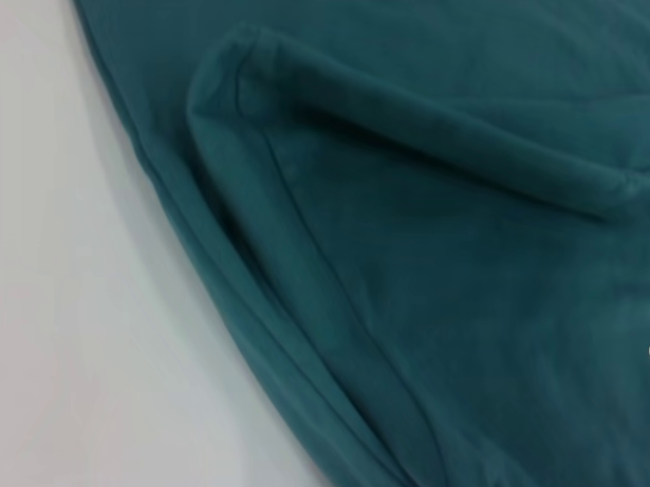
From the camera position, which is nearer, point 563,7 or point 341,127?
point 341,127

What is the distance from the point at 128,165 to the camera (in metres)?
0.232

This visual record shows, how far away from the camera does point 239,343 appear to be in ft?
0.703

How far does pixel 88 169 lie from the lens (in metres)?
0.227

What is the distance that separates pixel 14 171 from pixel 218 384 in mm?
99

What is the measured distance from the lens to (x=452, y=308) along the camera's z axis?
0.805ft

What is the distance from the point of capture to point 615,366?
256mm

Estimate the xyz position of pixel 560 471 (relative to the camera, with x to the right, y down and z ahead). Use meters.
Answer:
(0.082, 0.080, 0.229)

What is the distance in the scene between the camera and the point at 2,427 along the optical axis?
0.598ft

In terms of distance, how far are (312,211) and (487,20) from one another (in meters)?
0.164

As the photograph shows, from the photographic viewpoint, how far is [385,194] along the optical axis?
0.260 meters

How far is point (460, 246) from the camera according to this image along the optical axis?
0.262 metres

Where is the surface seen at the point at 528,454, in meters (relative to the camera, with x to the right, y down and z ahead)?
(0.071, 0.074, 0.228)

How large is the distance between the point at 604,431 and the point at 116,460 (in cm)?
17.1

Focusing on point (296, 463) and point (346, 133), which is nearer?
point (296, 463)

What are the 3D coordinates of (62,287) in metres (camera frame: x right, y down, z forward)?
(-0.083, 0.014, 0.205)

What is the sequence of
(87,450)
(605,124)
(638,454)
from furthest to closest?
(605,124)
(638,454)
(87,450)

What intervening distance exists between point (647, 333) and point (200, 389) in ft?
0.606

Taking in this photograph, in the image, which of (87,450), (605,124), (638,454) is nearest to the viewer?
(87,450)

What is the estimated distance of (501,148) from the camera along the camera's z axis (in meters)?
0.271

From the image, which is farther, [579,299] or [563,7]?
[563,7]

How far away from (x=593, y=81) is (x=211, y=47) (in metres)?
0.206

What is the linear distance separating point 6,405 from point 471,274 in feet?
0.555
